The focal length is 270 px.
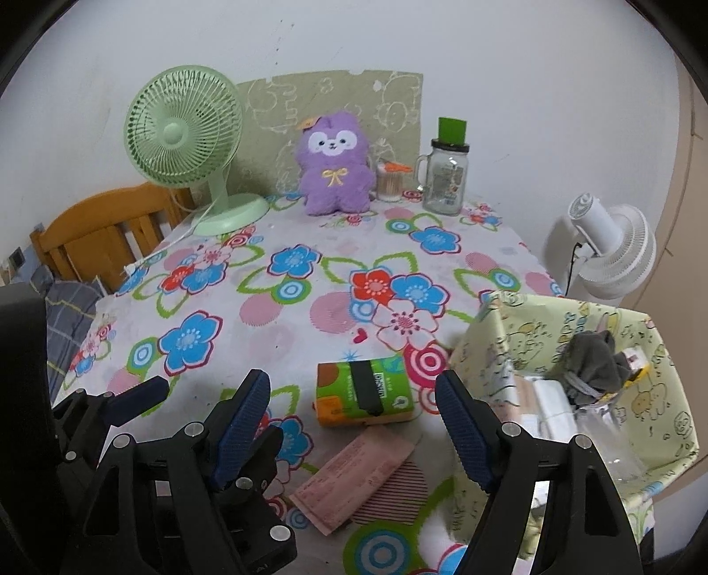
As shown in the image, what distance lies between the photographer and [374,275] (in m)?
0.342

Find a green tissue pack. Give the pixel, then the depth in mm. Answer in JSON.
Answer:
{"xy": [363, 389], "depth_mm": 198}

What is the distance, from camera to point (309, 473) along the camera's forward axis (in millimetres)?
171

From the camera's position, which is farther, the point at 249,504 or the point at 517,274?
the point at 517,274

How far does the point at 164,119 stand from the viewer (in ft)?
0.864

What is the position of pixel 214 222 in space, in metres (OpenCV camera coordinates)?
(-0.256, -0.151, 0.448)

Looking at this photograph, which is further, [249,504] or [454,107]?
[454,107]

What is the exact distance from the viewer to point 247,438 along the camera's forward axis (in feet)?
0.280

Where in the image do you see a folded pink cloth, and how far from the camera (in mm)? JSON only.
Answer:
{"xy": [354, 473], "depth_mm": 162}

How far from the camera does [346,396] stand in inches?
7.67

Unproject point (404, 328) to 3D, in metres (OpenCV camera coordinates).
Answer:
(0.054, 0.026, 0.274)

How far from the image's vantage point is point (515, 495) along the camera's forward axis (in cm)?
4.3

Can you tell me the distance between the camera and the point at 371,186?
477 millimetres

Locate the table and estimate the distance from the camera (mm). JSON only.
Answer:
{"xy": [283, 335], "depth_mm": 272}

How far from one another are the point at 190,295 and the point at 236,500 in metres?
0.314

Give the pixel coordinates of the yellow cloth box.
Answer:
[664,398]

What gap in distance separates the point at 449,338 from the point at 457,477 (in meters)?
0.143

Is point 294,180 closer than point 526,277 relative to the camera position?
No

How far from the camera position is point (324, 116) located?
1.505 ft

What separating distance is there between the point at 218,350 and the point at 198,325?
54 millimetres

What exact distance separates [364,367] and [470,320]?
14.0 centimetres
